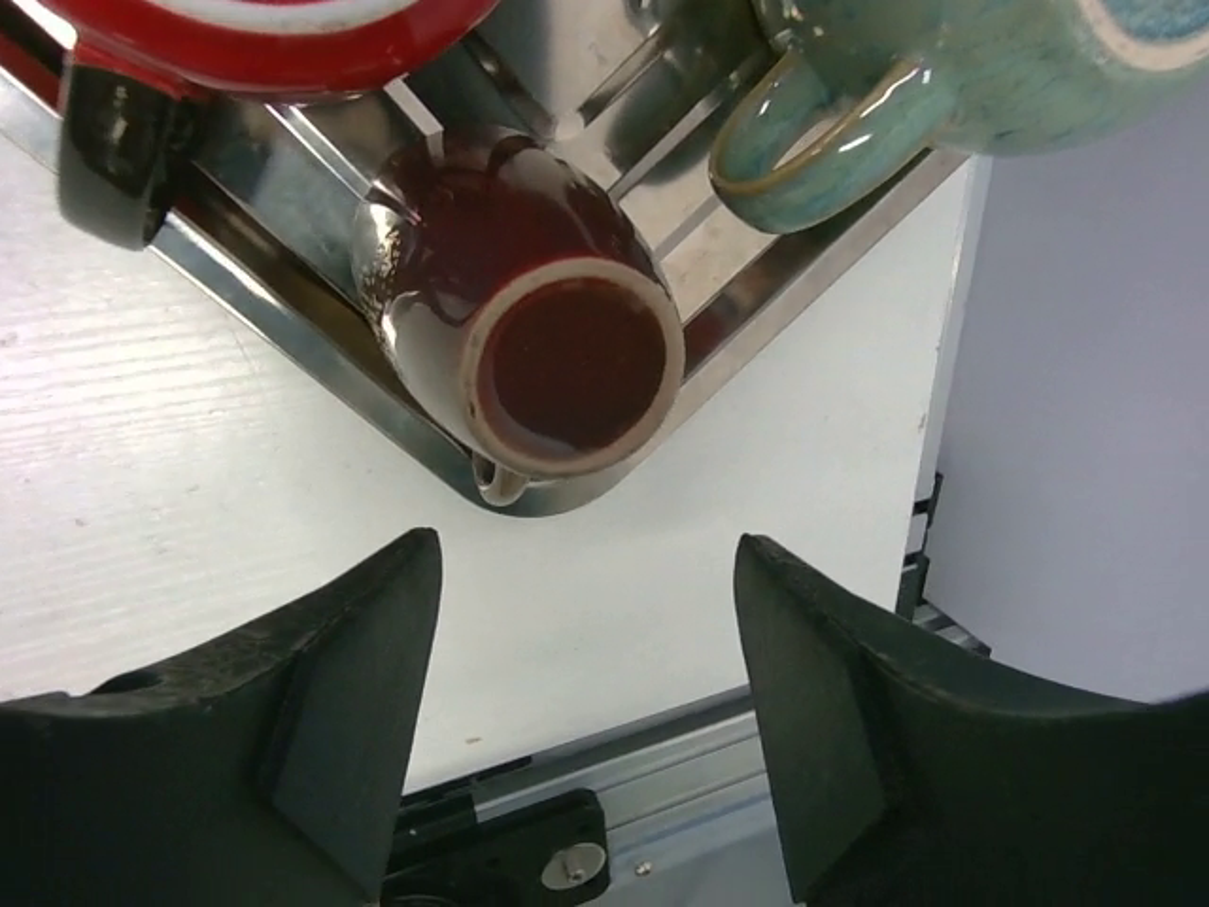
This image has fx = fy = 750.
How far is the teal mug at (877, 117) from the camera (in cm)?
16.2
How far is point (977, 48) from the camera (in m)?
0.140
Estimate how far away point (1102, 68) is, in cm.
14.0
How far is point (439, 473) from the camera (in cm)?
21.8
